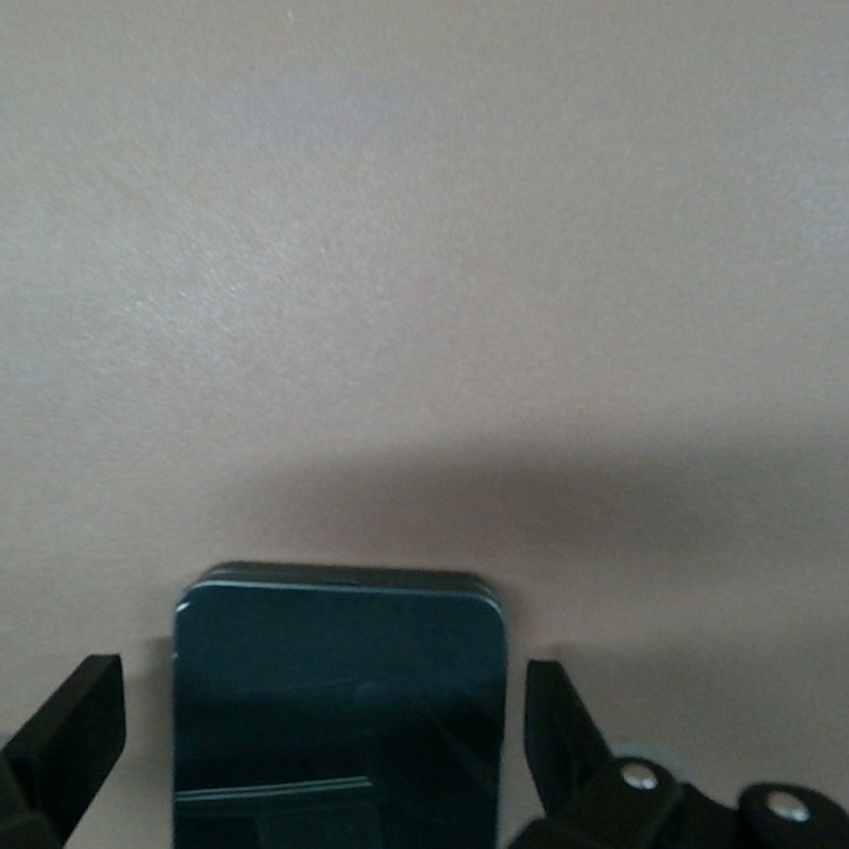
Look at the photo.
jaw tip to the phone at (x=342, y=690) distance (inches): 0.7
